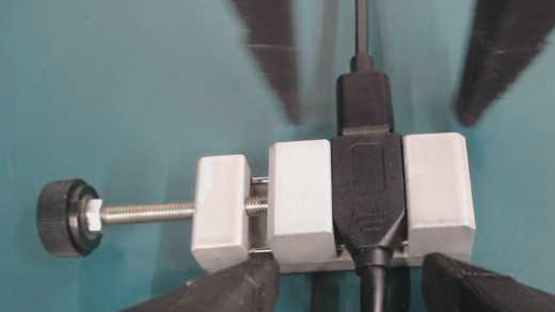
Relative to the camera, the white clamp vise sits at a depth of 15.5 cm.
